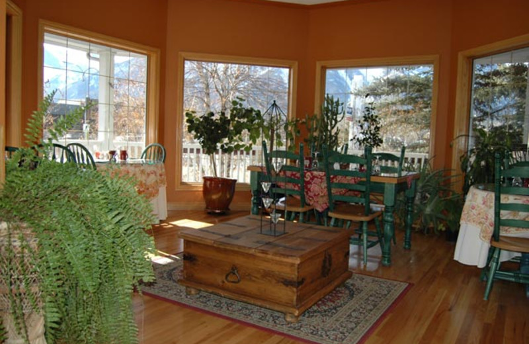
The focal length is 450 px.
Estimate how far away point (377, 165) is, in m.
4.158
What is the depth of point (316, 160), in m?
4.891
